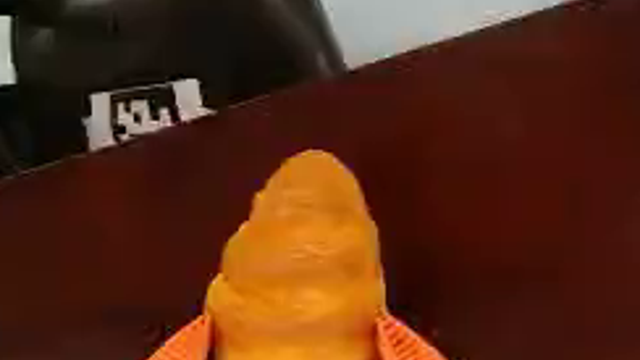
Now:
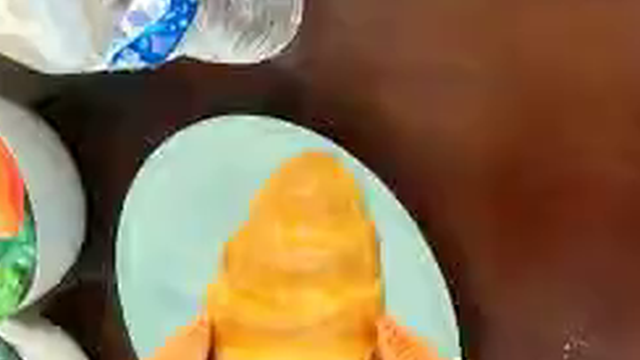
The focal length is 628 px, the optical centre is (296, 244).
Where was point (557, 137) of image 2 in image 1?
out of view
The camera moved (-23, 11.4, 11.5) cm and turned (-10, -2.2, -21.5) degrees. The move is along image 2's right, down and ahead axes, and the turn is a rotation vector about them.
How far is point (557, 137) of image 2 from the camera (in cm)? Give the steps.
Same point in image 1: out of view, so can't triangulate
Depth ≈ 27.8 cm
